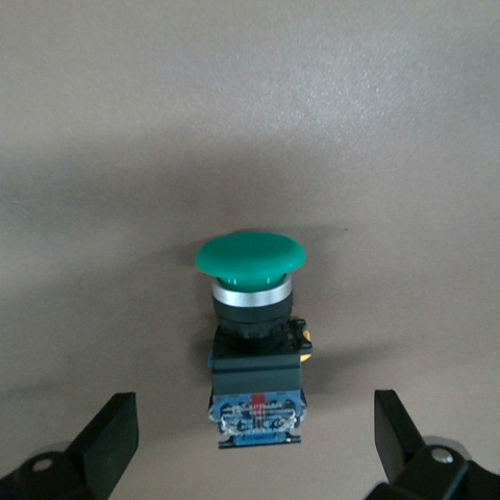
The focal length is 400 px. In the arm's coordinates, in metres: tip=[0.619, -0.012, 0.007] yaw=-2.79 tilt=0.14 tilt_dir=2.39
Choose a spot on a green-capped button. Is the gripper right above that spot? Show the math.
Green-capped button: pixel (249, 260)
Where the gripper would land: (256, 398)
Offset right in the image ≈ 0.000 m
Offset up in the image ≈ 0.060 m
Image right, in the arm's axes = (cos(yaw), sin(yaw)) = (cos(-2.79), sin(-2.79)) = (-0.939, -0.344)
Image up, in the arm's axes = (-sin(yaw), cos(yaw)) = (0.344, -0.939)
Move = offset right × image right + offset up × image up = 0.000 × (-0.939, -0.344) + 0.060 × (0.344, -0.939) = (0.021, -0.056) m
New position = tip + move = (0.619, -0.012) + (0.021, -0.056) = (0.640, -0.068) m
Length of the move = √(0.021² + (-0.056)²) = 0.060 m
Lined up (within 0.02 m)? 0.060 ≥ 0.02, so no
